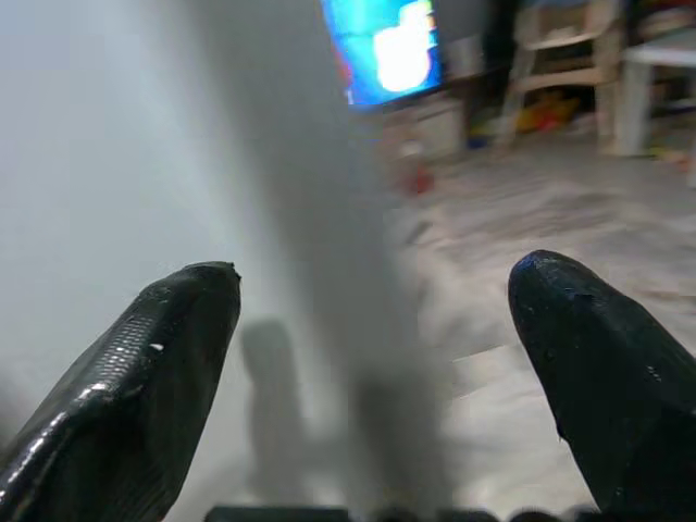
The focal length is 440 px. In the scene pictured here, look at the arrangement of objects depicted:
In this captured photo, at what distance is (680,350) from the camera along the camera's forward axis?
0.211 ft

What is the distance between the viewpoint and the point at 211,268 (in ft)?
0.302

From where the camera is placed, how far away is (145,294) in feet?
0.248

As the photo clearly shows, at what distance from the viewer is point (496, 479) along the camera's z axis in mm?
879

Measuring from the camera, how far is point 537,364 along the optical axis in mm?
94

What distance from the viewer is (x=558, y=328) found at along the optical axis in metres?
0.083

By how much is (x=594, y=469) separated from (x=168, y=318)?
0.074 meters

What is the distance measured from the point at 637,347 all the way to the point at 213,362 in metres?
0.071

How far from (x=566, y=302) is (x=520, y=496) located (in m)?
0.936

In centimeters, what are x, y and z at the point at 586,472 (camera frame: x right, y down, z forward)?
(4.1, 3.7, 7.7)

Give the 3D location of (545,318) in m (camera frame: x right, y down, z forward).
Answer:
(0.039, 0.012, 0.088)

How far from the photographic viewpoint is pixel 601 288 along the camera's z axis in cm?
7.9

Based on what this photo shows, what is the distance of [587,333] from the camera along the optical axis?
0.241 ft

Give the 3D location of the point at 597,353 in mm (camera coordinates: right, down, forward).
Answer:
(39, 15, 71)

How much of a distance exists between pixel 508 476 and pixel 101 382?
0.979 meters

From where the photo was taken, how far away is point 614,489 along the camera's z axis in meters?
0.069
